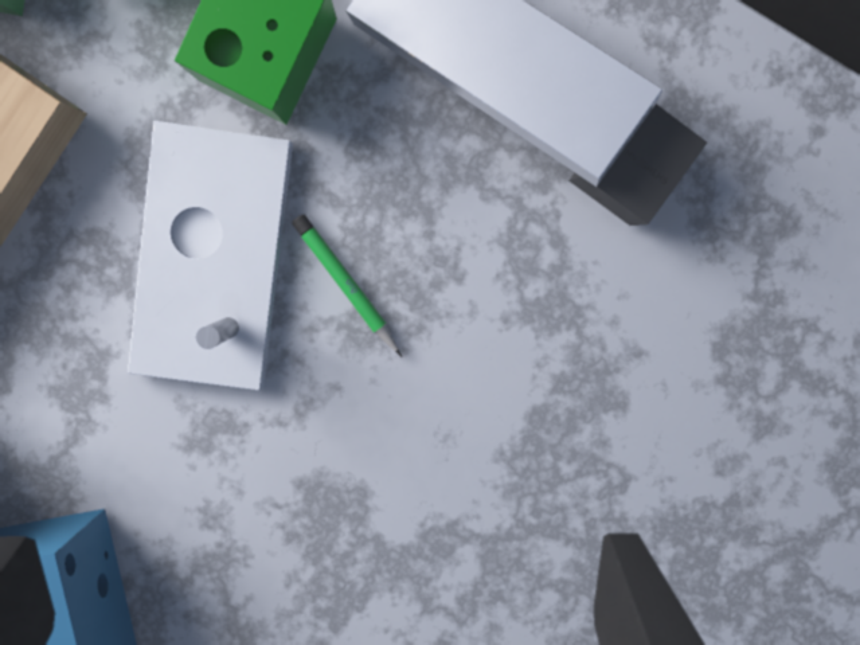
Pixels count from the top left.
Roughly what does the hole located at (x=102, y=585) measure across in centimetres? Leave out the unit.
1.3
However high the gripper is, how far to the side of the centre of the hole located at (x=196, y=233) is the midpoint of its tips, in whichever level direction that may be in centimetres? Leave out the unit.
11.1
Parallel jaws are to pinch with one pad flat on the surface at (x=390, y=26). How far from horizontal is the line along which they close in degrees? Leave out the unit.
77
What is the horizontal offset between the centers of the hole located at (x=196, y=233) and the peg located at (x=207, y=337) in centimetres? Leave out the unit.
5.4
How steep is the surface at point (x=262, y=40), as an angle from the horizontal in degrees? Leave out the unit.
0
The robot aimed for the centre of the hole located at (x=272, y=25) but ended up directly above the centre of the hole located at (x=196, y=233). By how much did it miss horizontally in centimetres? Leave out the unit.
11.1
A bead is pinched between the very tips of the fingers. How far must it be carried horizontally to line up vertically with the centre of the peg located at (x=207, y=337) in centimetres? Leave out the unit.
8.7
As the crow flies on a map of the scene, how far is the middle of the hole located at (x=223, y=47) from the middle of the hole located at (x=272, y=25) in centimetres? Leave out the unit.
2.6
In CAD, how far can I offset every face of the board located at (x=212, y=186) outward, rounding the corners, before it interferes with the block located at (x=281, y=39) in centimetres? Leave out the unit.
0.9
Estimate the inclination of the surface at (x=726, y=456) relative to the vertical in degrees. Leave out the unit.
90
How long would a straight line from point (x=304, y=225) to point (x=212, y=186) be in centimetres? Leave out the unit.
5.3
